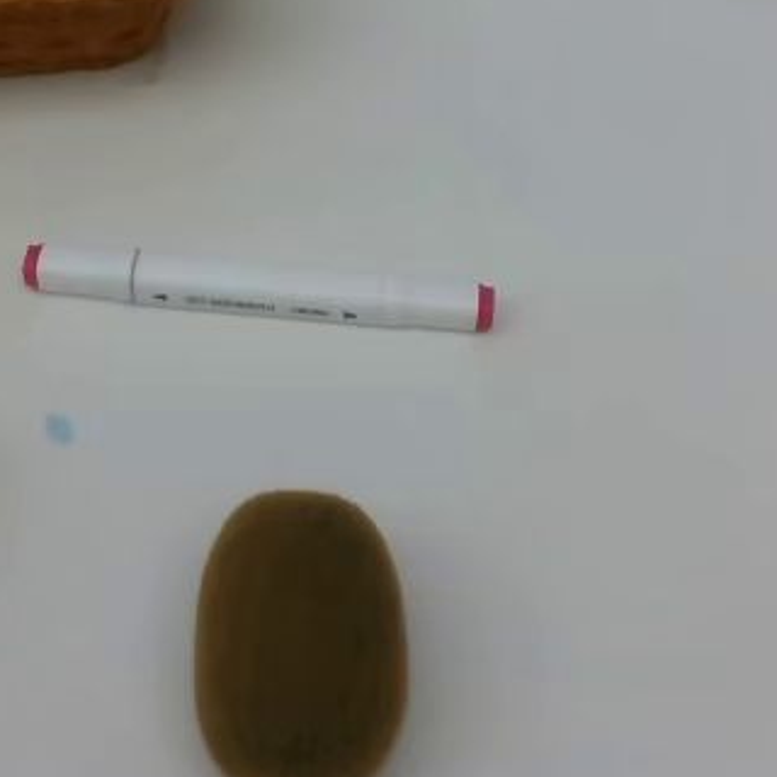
Work out how far left or right the marker is from the claw. Give it in millimetres.
left 5 mm
Estimate how much forward motion is left before the fingertips draw level with the kiwi. Give it in millimetres.
193 mm
Along the gripper's pointing direction, how far is the fingertip plane from the marker? Give it in millimetres.
333 mm
